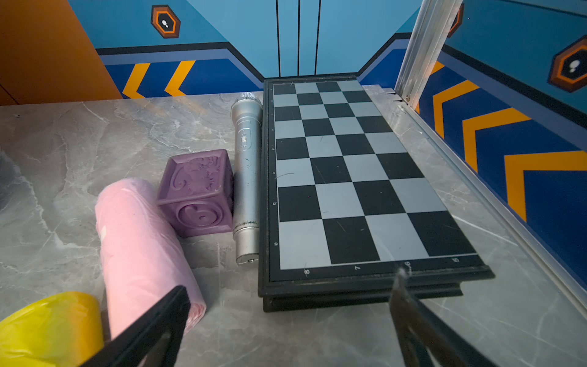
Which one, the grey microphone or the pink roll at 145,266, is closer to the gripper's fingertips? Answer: The pink roll.
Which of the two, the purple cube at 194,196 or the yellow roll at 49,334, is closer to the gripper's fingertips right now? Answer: The purple cube.
